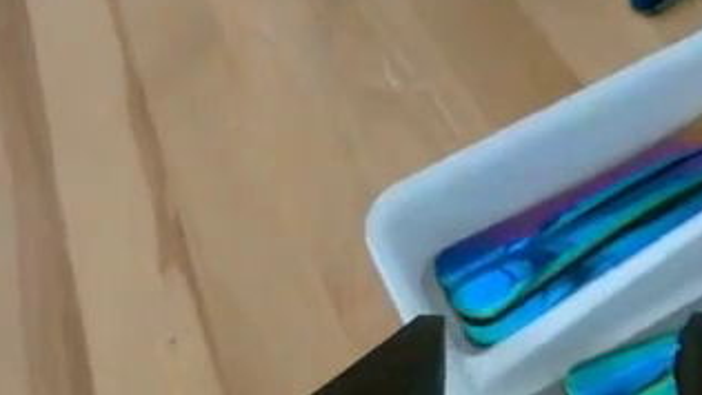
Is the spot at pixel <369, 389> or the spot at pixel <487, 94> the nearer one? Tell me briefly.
The spot at pixel <369, 389> is closer to the camera.

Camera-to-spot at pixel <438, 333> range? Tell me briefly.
That's 10 cm.

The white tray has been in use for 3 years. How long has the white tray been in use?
The white tray has been in use for 3 years.

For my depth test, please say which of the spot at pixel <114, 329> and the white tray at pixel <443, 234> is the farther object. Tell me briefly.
The spot at pixel <114, 329>.

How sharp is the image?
Somewhat blurry.

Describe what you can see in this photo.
A white plastic tray with compartments sits on a light wooden surface, holding shiny blue, green and purple utensil handles. Dark gripper parts show at the bottom and right edges. Part of a small dark blue object is visible in the top right corner.

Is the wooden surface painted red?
No, the surface is a light natural wood colour.

